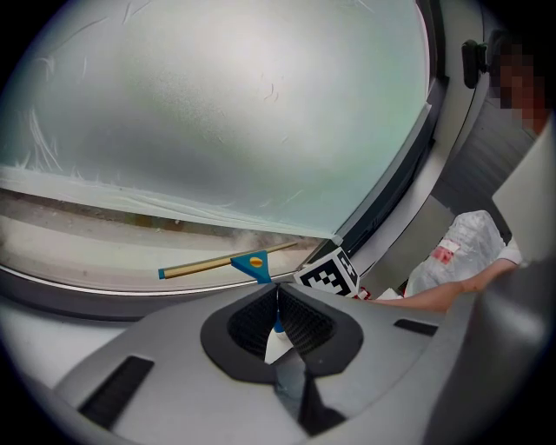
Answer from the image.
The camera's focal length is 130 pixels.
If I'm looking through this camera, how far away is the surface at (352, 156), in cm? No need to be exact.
37 cm
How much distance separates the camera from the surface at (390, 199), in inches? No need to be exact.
26 in
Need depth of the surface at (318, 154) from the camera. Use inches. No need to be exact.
12 in
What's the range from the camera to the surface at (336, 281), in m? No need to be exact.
0.15 m
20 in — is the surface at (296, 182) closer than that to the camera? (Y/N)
Y
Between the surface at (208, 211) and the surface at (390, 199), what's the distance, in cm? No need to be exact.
96 cm
